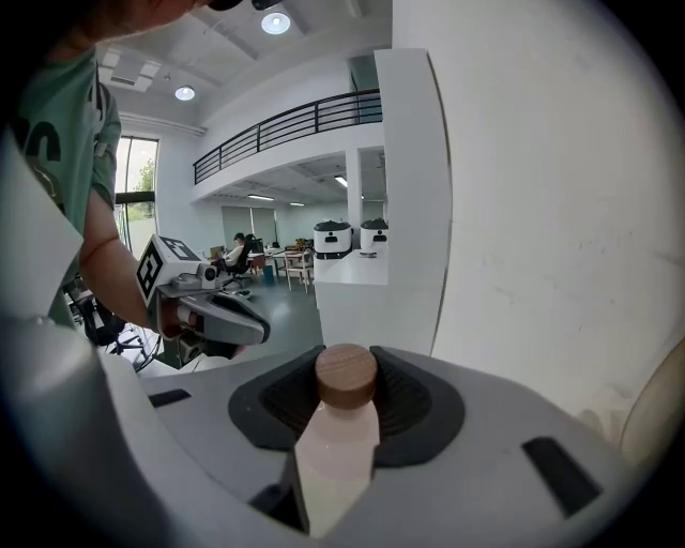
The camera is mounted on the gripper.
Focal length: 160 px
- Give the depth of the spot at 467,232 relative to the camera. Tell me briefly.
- 1.4 feet.
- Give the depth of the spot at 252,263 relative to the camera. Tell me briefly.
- 11.6 feet.
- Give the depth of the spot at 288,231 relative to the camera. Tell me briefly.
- 19.6 feet.
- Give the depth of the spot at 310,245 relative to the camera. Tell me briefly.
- 19.9 feet.
